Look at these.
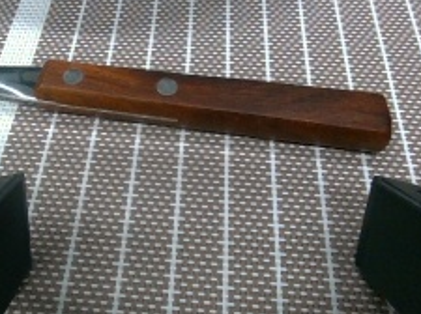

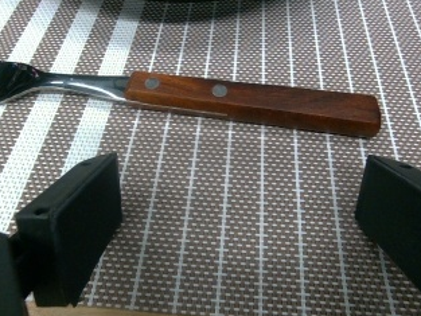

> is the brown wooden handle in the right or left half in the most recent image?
right
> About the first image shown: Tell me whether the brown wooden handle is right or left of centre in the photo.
right
